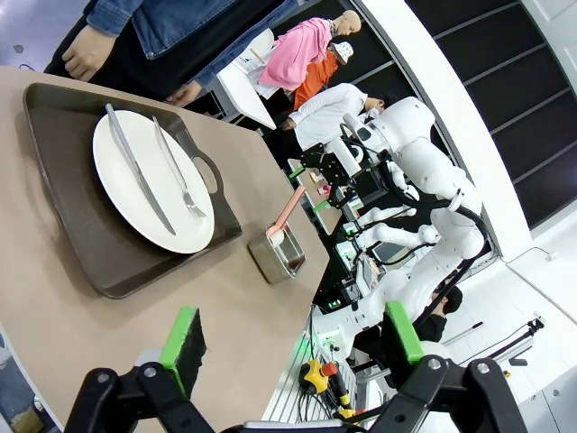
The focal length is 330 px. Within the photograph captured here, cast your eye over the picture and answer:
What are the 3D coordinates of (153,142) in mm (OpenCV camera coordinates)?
(-227, -133, 514)

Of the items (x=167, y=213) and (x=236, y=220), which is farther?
(x=236, y=220)

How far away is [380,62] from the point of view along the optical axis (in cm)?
463.3

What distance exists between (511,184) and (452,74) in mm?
1873

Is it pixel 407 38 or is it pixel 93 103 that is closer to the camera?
pixel 93 103

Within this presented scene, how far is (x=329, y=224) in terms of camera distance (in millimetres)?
2385

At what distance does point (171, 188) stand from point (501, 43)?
17.532 ft

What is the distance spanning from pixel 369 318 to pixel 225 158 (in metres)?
0.73

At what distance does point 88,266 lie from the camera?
0.30 m

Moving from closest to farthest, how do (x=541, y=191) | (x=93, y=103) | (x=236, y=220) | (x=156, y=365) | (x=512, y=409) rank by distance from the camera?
(x=512, y=409)
(x=156, y=365)
(x=93, y=103)
(x=236, y=220)
(x=541, y=191)

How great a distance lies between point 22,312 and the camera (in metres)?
0.21

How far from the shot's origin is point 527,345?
32.77 inches

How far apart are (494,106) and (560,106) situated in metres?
1.24

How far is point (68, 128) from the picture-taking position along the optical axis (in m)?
0.35

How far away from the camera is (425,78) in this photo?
423.0 cm

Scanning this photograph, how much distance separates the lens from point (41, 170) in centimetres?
27.8

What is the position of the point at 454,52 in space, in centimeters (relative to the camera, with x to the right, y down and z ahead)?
(246.8, -249.4, 396.2)
